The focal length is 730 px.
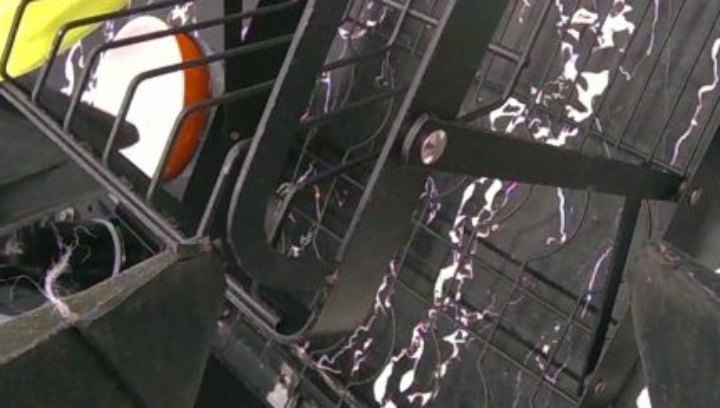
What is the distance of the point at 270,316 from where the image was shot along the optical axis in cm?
16.7

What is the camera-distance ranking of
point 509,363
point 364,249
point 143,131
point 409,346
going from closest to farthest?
point 364,249, point 509,363, point 409,346, point 143,131

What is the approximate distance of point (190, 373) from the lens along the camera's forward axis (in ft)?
0.451

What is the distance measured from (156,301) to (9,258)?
0.463 meters

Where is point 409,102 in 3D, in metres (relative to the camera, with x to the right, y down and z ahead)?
(0.010, -0.021, 0.147)

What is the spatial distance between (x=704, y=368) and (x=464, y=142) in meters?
0.074

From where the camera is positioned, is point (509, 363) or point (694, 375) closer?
point (694, 375)

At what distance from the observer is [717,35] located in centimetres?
33.4

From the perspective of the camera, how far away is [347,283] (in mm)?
162

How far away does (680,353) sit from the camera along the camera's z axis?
11.2 centimetres

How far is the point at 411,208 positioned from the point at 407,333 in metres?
0.297

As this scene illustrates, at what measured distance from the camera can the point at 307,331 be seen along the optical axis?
0.533ft

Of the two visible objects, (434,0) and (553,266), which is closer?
(553,266)

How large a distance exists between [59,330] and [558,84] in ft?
1.102

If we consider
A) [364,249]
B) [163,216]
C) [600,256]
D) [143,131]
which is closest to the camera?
[364,249]

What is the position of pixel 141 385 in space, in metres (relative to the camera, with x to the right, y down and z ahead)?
(-0.033, 0.028, 0.117)

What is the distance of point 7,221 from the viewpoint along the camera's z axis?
1.257ft

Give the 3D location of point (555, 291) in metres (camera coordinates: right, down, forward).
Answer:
(0.106, 0.047, 0.384)

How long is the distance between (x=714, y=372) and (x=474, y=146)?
7.9cm

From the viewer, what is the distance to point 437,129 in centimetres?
15.2

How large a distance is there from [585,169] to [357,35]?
30.4 centimetres

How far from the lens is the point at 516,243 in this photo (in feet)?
1.318

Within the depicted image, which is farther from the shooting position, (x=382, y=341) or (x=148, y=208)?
(x=382, y=341)
